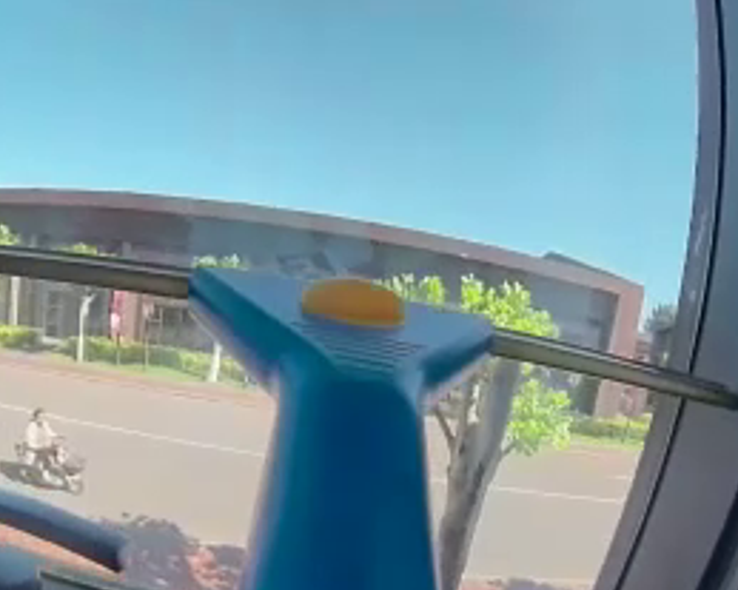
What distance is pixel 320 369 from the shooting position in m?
0.089

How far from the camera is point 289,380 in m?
0.089

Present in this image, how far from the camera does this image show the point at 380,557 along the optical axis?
67 millimetres

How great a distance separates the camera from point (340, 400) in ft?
0.275

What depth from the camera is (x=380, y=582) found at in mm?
64

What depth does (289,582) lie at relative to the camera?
0.061 m

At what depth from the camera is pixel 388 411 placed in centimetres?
8.5

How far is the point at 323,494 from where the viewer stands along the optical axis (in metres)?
0.072

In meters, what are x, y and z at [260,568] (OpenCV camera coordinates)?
(-0.019, 0.047, 0.064)

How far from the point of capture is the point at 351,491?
73 millimetres
